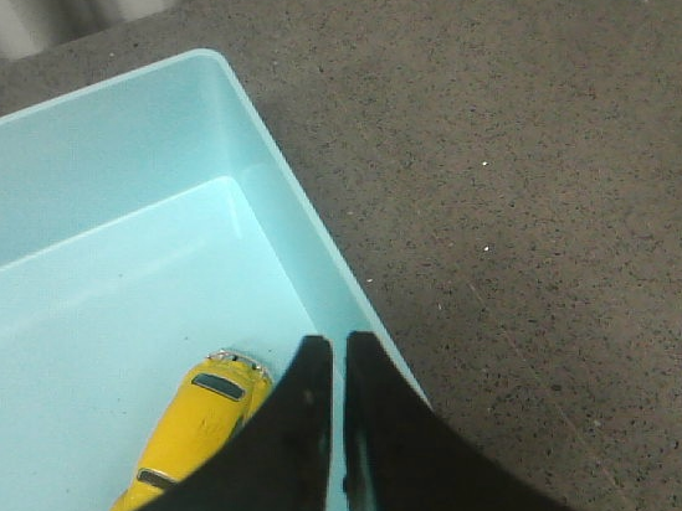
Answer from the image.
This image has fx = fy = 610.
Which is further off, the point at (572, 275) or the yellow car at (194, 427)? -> The point at (572, 275).
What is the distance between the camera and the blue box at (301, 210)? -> 28.8 cm.
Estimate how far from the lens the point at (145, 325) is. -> 35.3 cm.
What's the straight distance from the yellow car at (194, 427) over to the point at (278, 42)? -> 31.0 cm.
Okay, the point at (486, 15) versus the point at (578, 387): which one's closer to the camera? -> The point at (578, 387).
